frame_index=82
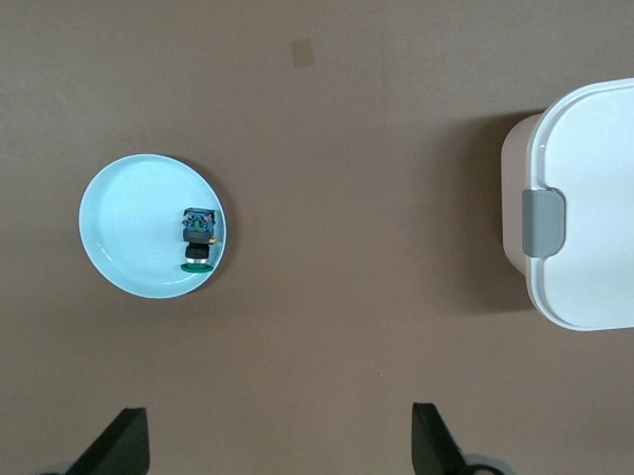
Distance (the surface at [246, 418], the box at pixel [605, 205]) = 0.52 m.
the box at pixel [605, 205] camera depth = 0.41 m.
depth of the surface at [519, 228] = 0.45 m.
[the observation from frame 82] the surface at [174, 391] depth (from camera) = 0.62 m.
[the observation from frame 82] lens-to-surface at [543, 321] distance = 0.60 m.
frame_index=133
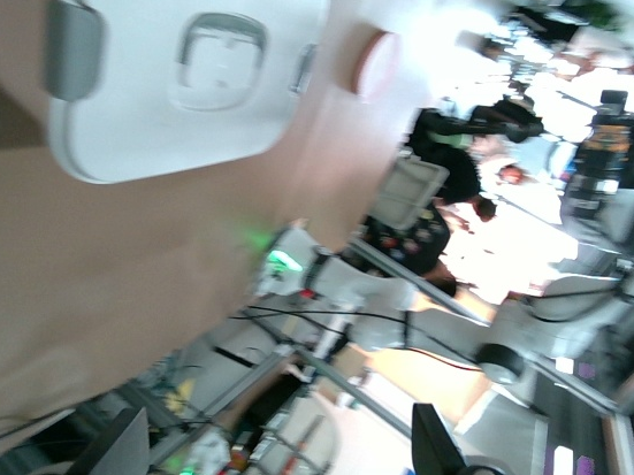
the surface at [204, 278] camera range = 1.00 m.
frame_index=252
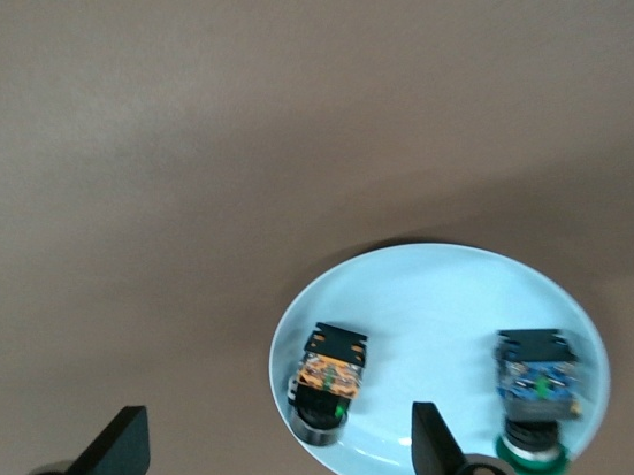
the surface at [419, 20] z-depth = 0.20 m.
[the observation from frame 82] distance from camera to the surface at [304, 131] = 0.55 m.
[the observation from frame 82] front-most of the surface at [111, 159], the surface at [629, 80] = The surface at [629, 80].
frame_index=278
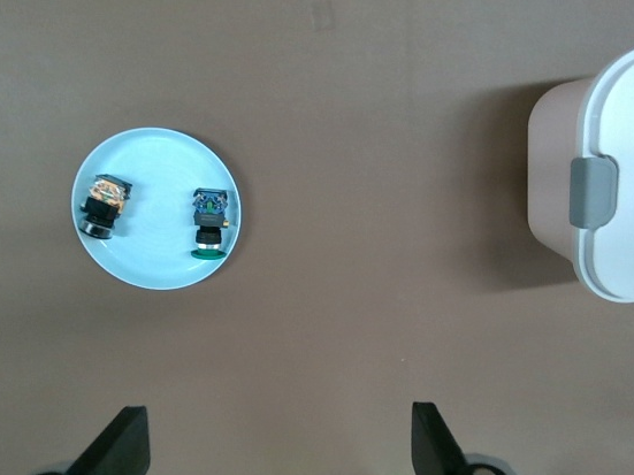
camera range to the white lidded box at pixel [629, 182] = 0.40 m.
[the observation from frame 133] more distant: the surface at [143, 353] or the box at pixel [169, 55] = The surface at [143, 353].
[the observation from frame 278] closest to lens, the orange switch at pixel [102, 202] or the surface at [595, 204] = The surface at [595, 204].
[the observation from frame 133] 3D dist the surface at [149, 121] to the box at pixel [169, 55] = 0.06 m.
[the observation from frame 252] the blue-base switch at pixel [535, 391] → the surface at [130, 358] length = 0.26 m.
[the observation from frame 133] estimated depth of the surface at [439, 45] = 1.51 m.
